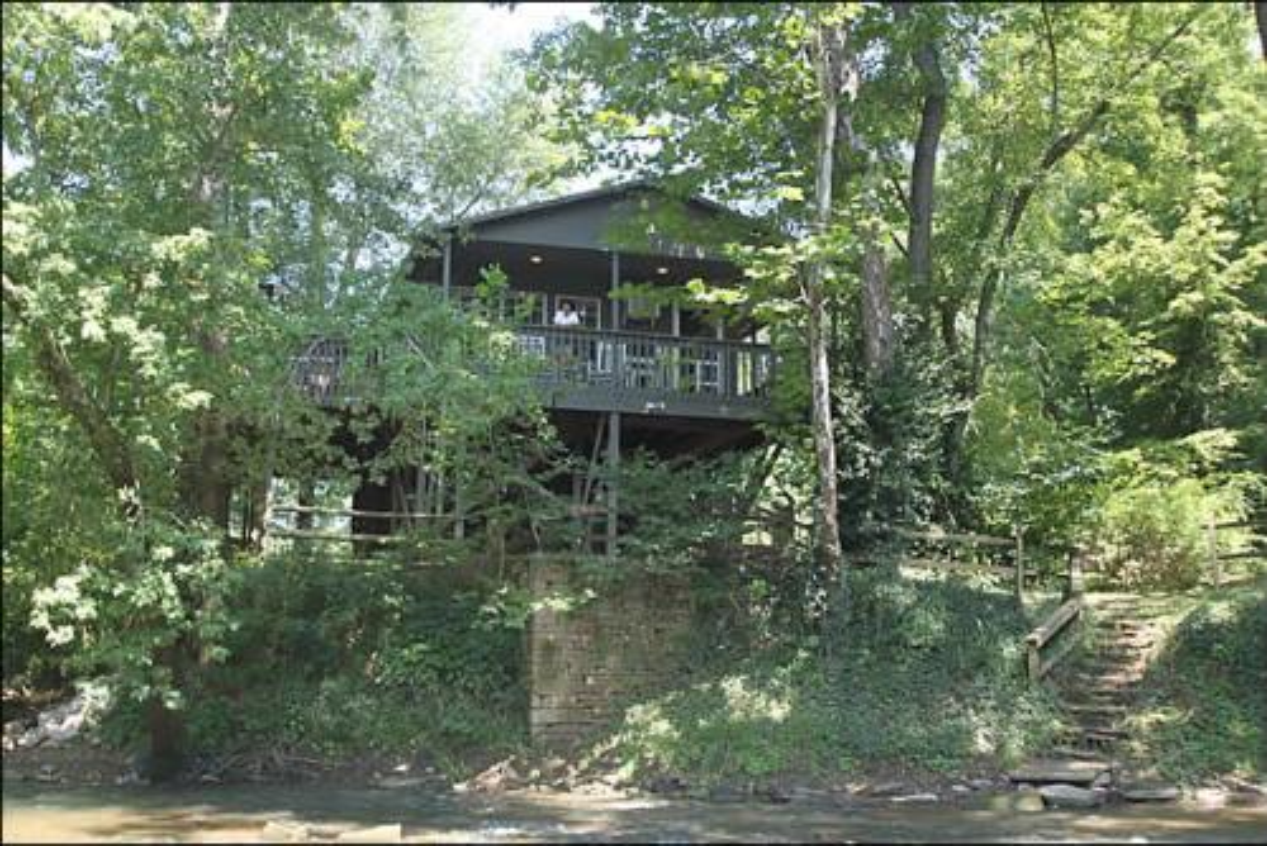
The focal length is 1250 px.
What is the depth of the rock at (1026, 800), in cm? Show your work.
Endpoints: (1011, 804), (1045, 804)
Actual span: about 34.4 cm
Apparent span = 1045 - 1011 = 34 px
Depth = focal length * actual span / apparent span = 1250 * 34.4 / 34 = 1264.7 cm
